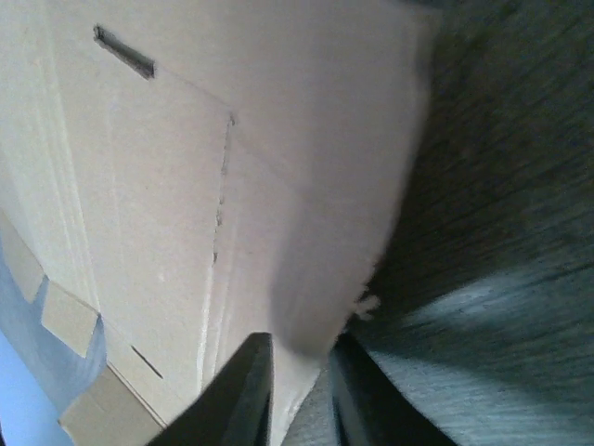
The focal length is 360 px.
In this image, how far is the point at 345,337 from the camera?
88 mm

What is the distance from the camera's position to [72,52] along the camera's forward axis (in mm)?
116

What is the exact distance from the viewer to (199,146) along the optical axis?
9.7 cm

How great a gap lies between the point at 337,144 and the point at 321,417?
3.69 inches

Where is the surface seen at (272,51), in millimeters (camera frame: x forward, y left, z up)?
(69, 4, 33)

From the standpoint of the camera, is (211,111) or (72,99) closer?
(211,111)

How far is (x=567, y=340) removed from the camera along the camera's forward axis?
6.3 centimetres

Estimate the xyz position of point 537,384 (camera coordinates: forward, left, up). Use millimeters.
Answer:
(70, -47, -31)

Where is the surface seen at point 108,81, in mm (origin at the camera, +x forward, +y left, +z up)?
(111, 58, 44)

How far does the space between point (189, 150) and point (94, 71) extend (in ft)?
0.151

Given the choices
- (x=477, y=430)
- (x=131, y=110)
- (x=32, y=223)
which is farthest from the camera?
(x=32, y=223)

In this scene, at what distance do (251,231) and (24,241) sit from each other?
0.816 feet

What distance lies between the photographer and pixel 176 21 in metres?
0.081

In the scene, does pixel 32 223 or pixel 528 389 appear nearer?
pixel 528 389

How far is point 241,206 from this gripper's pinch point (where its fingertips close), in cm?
4.2

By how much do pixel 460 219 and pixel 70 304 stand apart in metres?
0.254

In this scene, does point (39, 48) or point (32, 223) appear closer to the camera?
point (39, 48)

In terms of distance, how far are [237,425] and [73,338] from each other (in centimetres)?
23.0

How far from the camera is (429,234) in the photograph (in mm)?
68

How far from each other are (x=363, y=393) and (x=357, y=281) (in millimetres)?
25

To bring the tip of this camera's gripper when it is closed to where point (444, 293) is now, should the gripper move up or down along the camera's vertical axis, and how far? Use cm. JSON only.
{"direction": "up", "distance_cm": 2.0}

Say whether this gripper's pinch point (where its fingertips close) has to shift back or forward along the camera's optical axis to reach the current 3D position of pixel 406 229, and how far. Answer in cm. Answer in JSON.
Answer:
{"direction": "back", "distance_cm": 2.4}

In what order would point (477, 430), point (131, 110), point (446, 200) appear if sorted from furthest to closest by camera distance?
point (131, 110)
point (477, 430)
point (446, 200)

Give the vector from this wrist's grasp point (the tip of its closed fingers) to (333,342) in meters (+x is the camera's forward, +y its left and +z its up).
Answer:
(0.001, -0.009, 0.003)

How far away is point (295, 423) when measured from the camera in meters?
0.132

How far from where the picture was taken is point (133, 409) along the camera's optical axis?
0.247 metres

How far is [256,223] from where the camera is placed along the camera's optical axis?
0.316 ft
